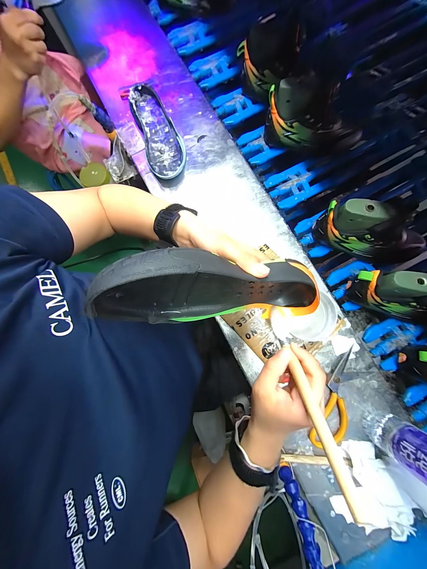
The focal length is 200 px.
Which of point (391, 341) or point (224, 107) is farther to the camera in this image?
point (224, 107)

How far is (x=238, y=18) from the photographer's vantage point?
23.96 inches

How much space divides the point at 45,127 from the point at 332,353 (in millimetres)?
1050

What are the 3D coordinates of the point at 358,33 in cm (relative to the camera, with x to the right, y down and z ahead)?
(41.8, -72.5, 57.1)

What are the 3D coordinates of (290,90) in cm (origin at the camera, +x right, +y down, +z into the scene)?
(15.7, -39.8, 40.5)

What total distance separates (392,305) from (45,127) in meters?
1.082

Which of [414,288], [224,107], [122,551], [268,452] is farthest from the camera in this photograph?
[224,107]

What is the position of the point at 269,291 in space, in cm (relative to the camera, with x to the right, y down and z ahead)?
(7.5, 0.9, 26.5)

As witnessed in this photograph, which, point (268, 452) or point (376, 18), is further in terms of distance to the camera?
point (376, 18)

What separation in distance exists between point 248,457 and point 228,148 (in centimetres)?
59.1

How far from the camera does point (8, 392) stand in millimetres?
134

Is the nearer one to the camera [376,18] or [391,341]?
[391,341]

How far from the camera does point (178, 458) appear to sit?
1.022 metres

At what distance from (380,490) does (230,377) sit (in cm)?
32.0

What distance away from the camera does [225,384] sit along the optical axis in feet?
1.533

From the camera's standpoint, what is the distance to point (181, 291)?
20.9cm

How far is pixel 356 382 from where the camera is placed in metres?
0.389

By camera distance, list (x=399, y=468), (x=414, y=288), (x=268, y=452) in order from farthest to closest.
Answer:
1. (x=399, y=468)
2. (x=414, y=288)
3. (x=268, y=452)

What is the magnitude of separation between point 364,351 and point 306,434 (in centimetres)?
19.9

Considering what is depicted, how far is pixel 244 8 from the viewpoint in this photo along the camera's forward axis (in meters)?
0.605

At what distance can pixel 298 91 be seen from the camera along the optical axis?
407 millimetres

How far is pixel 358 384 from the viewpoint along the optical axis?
15.29 inches

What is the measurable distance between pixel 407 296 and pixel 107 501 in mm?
490
